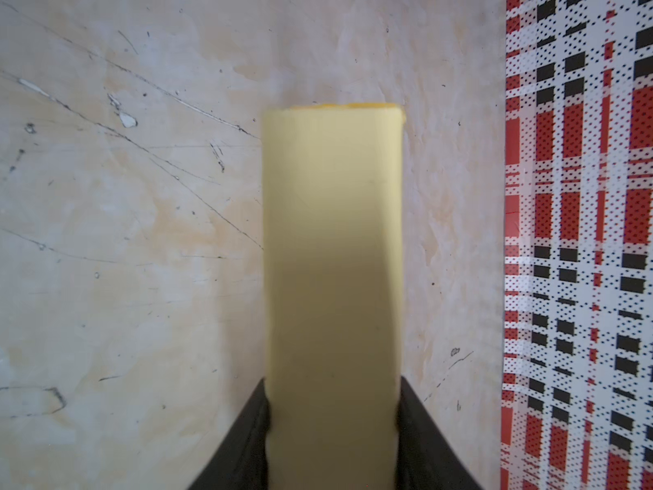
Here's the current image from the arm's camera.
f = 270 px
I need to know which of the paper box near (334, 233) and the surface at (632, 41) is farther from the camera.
The surface at (632, 41) is more distant.
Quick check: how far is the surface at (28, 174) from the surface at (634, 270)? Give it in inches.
~23.6 inches
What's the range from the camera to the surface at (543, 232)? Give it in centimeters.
It's roughly 44.2 centimeters from the lens.
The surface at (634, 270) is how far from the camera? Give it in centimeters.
36.7 centimeters.
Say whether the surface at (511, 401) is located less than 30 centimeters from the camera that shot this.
No.
